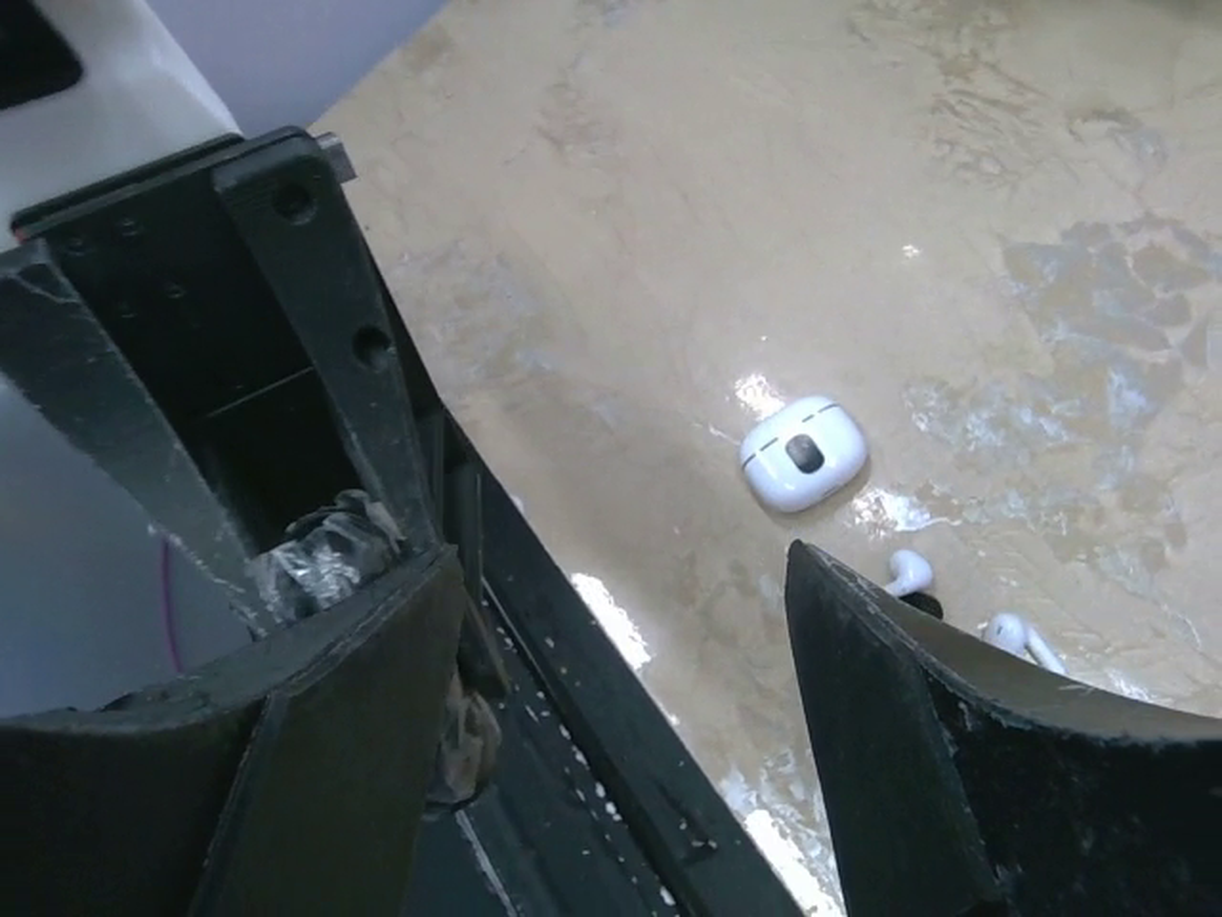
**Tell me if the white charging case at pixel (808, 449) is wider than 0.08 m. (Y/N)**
N.

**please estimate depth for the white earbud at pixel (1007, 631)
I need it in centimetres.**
28.9

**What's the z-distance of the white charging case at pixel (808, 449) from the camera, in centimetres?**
33.0

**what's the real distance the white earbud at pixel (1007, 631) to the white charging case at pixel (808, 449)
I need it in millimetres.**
106

